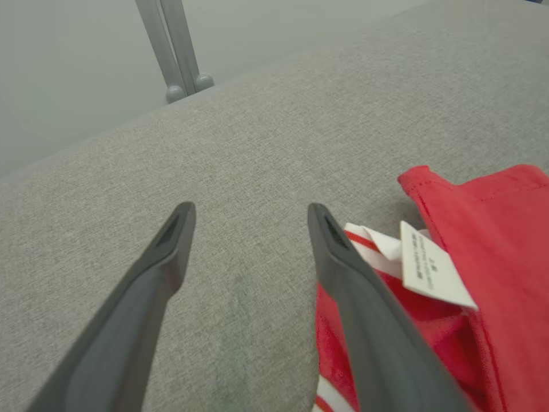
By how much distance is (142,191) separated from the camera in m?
0.20

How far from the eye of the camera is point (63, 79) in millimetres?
419

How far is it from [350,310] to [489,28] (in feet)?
1.45

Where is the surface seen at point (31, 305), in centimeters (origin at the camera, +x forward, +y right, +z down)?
(14.5, -14.1, 5.9)

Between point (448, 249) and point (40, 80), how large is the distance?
57.8cm

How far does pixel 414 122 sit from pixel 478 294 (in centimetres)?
15.6

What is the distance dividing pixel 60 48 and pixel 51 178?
321mm

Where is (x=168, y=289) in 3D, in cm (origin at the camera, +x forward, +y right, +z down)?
(7.6, -3.0, 2.3)

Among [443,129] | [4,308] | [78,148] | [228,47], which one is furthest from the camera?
[228,47]

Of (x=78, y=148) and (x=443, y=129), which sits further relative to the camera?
(x=78, y=148)

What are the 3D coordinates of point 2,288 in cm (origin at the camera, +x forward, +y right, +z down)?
(15.2, -17.0, 5.2)

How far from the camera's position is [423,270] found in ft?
0.36

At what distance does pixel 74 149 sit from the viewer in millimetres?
252

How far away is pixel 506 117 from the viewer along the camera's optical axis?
23.3cm

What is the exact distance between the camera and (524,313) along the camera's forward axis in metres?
0.12

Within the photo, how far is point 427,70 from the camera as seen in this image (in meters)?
0.28

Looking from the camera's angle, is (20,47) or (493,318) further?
(20,47)

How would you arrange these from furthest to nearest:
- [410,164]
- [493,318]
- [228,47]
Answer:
[228,47] → [410,164] → [493,318]

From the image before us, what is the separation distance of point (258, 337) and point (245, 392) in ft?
0.08

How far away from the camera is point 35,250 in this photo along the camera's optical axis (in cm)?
16.8

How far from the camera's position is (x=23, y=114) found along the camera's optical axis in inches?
16.32

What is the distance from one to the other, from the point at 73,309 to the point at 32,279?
4.1 cm

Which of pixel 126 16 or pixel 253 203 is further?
pixel 126 16
